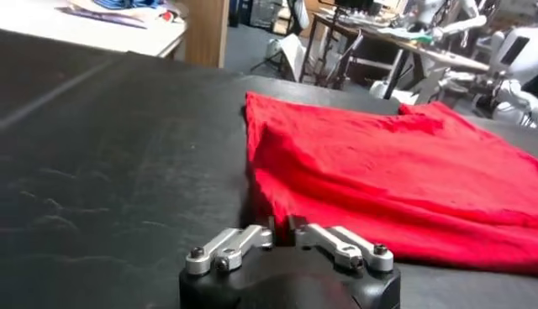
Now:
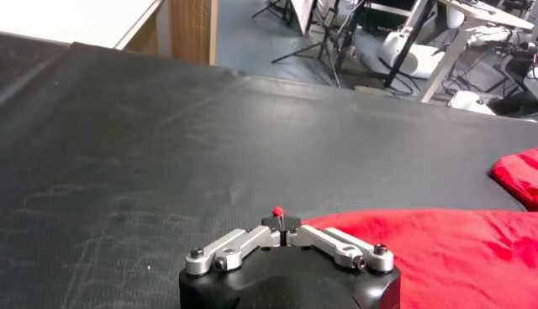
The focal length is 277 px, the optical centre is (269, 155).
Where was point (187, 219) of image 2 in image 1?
[212, 135]
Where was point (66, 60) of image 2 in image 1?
[123, 60]
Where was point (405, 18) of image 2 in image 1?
[388, 71]
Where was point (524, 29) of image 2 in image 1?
[480, 70]
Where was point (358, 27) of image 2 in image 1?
[347, 78]
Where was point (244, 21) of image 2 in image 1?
[243, 73]
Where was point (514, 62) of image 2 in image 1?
[482, 100]
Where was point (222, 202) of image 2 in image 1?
[234, 131]
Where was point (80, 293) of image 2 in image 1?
[150, 156]
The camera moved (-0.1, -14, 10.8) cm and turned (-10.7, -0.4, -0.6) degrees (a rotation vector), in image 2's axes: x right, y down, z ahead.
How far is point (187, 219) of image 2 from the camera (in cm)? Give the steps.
In image 1: (212, 135)
Lens distortion: small
Corrected for the turn = (212, 135) rotated by (10.7, 0.4, 0.6) degrees = (213, 81)
Disparity in y = 81 - 219 = -138 px
Pixels from centre = 81 - 155 = -74 px
Depth = (focal length · move down - pixels from centre · move ahead) / disparity = (277 · (-14) - (-74) · 10.8) / (-138) = (-3878 - (-799.2)) / (-138) = -3078.8 / (-138) = 22.3 cm
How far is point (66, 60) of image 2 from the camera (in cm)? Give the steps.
In image 1: (123, 60)
Lens distortion: small
Corrected for the turn = (123, 60) rotated by (10.7, 0.4, 0.6) degrees = (114, -4)
Disparity in y = -4 - 60 = -64 px
Pixels from centre = -4 - 155 = -159 px
Depth = (focal length · move down - pixels from centre · move ahead) / disparity = (277 · (-14) - (-159) · 10.8) / (-64) = (-3878 - (-1717.2)) / (-64) = -2160.8 / (-64) = 33.8 cm
